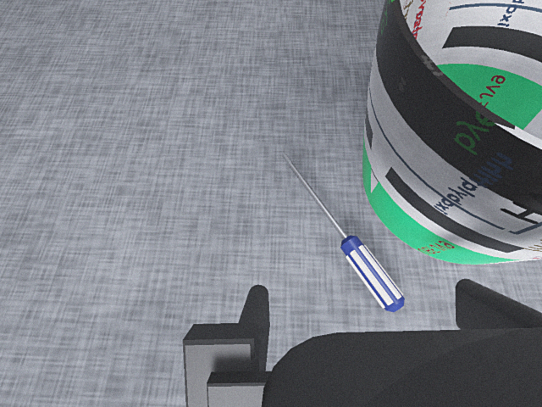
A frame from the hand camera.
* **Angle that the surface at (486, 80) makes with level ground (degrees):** 79
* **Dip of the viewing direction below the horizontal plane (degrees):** 64
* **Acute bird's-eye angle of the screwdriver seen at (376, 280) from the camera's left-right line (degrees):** 59
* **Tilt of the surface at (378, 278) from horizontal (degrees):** 9
